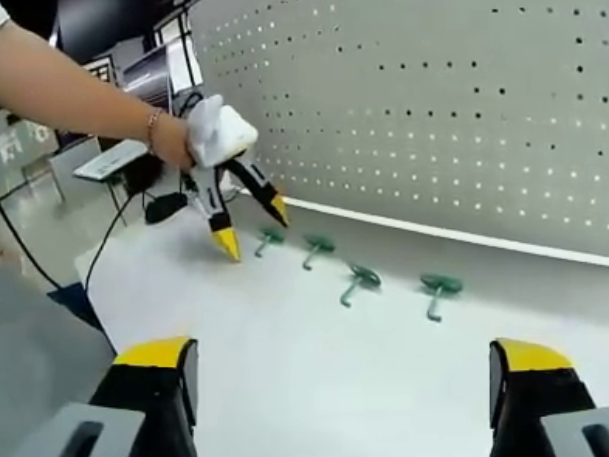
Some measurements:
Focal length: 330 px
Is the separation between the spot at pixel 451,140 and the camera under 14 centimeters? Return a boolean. false
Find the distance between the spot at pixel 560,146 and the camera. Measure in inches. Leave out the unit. 9.1
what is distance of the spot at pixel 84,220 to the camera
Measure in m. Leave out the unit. 2.758
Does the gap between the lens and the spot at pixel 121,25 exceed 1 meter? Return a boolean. false
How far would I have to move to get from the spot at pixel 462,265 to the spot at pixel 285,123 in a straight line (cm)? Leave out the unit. 30.7
